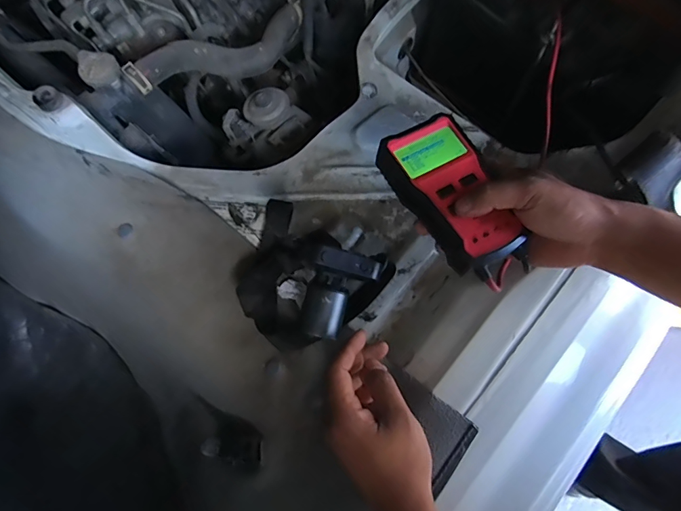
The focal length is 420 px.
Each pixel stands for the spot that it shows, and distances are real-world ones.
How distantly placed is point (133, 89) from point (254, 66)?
0.503ft

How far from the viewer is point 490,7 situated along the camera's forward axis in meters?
0.517

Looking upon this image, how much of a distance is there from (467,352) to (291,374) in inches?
7.14

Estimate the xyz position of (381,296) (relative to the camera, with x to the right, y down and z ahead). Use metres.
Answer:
(0.045, 0.045, 0.459)

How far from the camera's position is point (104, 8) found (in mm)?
595

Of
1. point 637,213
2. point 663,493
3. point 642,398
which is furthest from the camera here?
point 642,398

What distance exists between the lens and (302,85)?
0.700 metres

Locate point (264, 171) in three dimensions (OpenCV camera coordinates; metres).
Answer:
(-0.088, -0.098, 0.497)

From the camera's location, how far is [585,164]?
480mm

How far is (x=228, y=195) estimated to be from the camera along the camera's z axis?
0.490 m

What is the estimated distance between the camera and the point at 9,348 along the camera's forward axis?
0.639m

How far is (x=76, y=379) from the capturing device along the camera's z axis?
2.060ft

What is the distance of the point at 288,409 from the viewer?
428 mm

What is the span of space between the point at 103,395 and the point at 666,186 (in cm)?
73.3

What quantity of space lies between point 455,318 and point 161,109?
509mm

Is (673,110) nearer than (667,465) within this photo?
Yes

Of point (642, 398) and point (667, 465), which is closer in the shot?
point (667, 465)

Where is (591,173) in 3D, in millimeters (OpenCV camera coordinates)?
(290, -94, 476)

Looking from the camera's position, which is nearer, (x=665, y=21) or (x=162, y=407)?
(x=665, y=21)

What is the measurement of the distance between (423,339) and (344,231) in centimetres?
14.8

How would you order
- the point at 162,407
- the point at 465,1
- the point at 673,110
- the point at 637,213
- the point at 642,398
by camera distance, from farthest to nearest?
the point at 642,398, the point at 162,407, the point at 465,1, the point at 673,110, the point at 637,213

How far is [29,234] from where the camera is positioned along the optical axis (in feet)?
1.582

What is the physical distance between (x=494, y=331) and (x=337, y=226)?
0.204 metres
